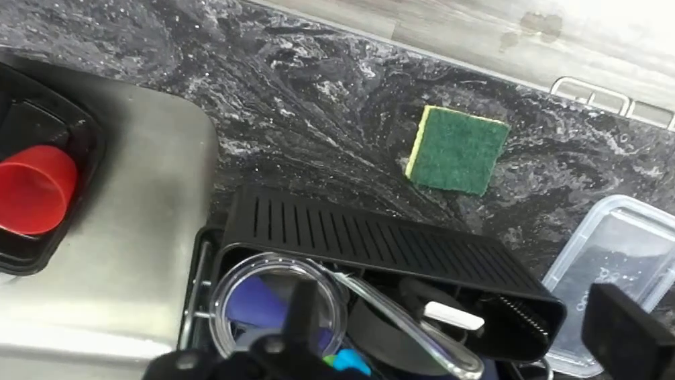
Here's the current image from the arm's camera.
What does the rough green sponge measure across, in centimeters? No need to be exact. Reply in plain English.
To fit around the rough green sponge, the fingers should spread 8 cm.

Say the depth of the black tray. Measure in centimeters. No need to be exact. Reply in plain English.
The z-distance from the camera to the black tray is 53 cm.

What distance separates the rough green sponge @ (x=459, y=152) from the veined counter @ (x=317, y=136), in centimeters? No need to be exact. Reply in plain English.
Taking depth into account, the rough green sponge and the veined counter are 13 cm apart.

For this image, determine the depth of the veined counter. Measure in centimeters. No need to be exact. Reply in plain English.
The veined counter sits 44 cm from the camera.

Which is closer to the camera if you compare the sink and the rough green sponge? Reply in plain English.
In this photo, of the sink and the rough green sponge, the one closer to the camera is the rough green sponge.

